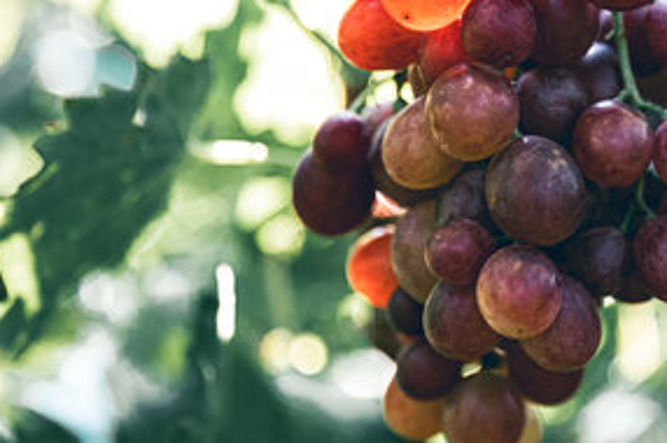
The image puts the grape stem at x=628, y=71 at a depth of 35.4 cm.
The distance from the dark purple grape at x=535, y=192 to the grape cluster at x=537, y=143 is 1.2 cm.
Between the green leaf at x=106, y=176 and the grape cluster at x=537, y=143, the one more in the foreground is the grape cluster.
